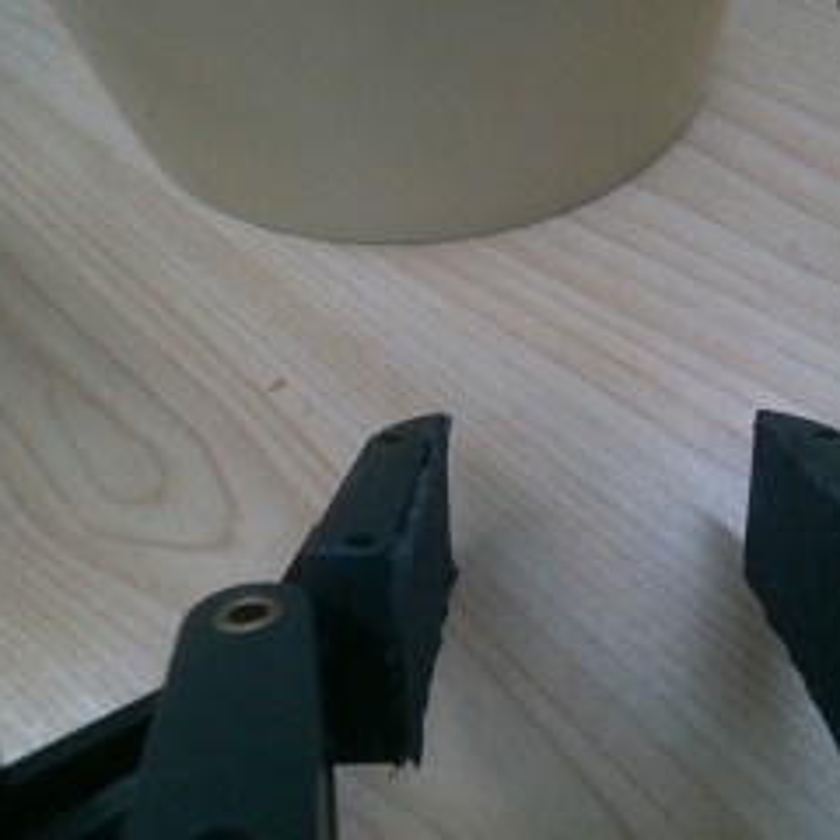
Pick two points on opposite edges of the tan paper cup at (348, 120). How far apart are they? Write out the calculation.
Physical span ≈ 10.5 cm
Edge pixels: (131, 120), (687, 120)
Span in the image = 687 - 131 = 556 px
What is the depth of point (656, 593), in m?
0.108
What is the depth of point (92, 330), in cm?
13.2
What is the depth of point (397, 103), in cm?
11.6
